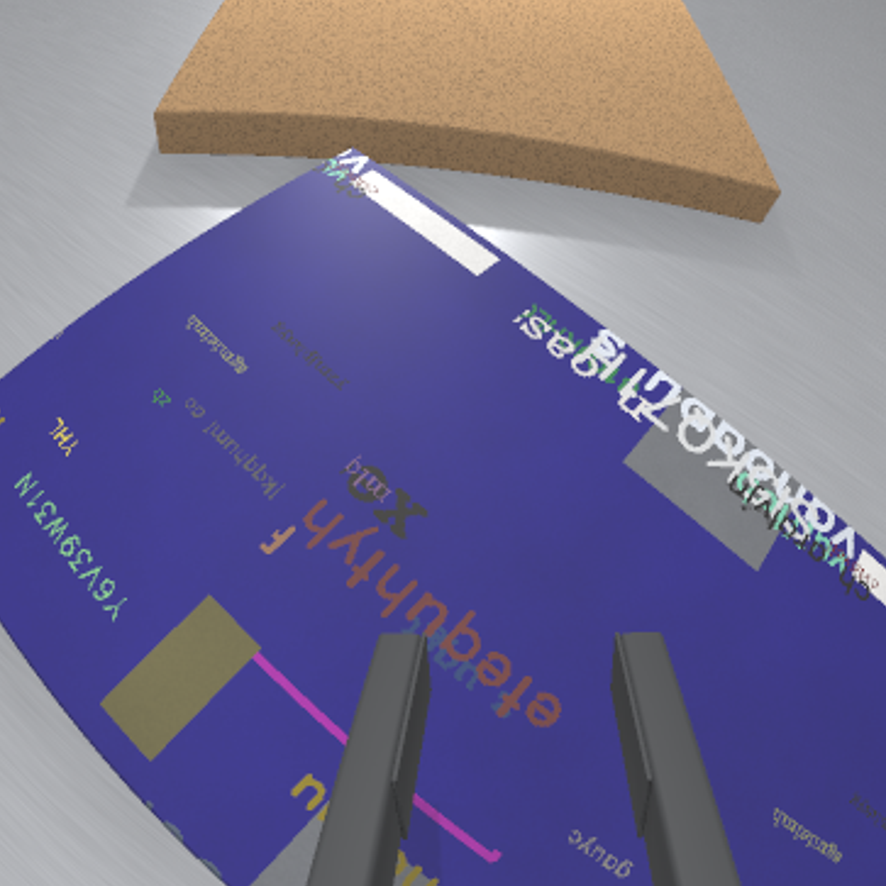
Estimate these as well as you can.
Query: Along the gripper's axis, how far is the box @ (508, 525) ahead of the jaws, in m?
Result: 0.032 m along the approach axis.
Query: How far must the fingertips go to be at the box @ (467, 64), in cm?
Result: It measures 23.7 cm.
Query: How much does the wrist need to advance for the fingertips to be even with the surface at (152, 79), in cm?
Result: Approx. 18.8 cm.
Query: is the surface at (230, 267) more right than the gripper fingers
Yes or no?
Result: No
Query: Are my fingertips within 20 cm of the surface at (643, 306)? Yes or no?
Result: Yes
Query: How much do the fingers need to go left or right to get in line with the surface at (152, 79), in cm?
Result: It comes to 15.9 cm left.
